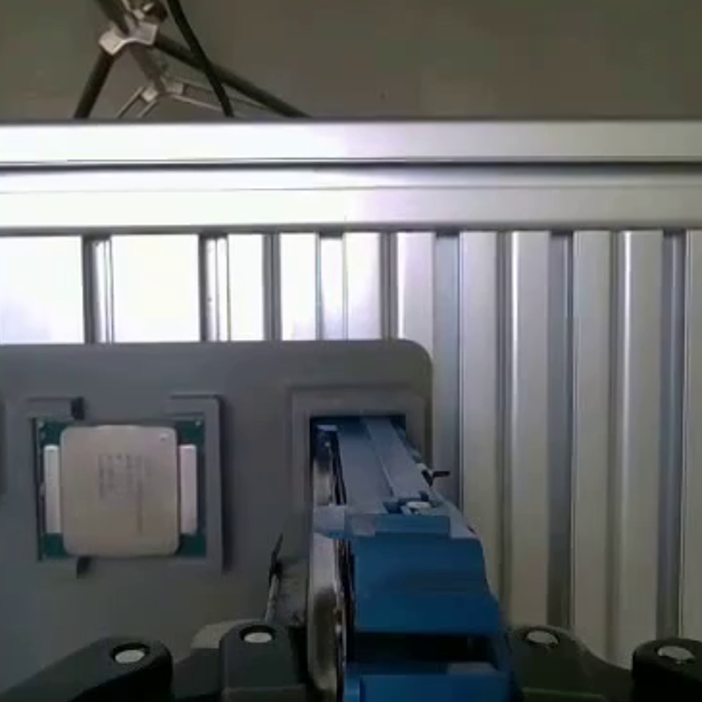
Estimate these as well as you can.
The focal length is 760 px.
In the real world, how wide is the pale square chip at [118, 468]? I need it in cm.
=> 3.8 cm.
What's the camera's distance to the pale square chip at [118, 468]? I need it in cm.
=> 23.9 cm.
